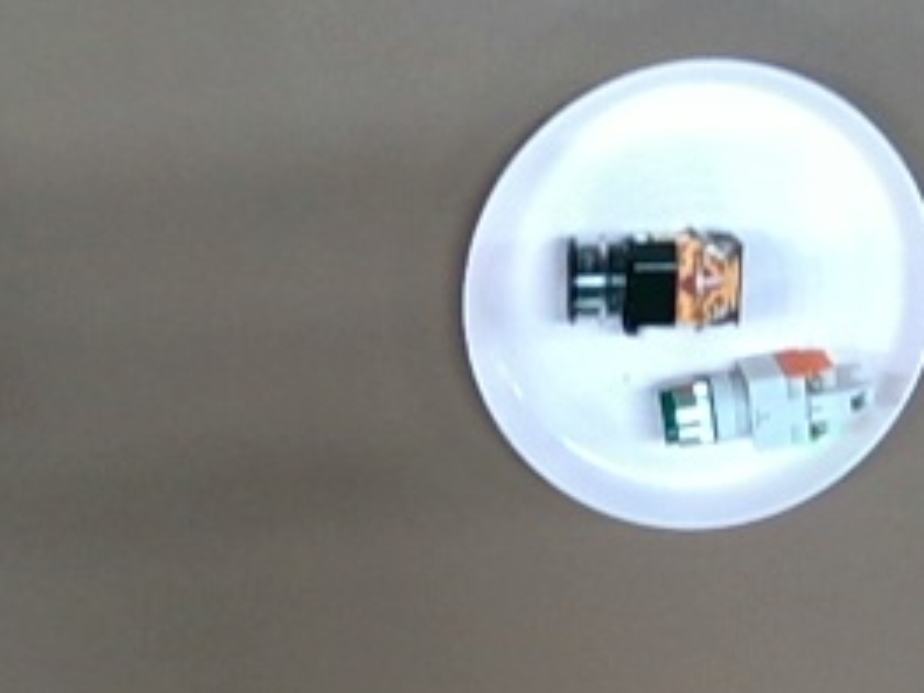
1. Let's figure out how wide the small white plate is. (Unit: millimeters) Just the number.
185
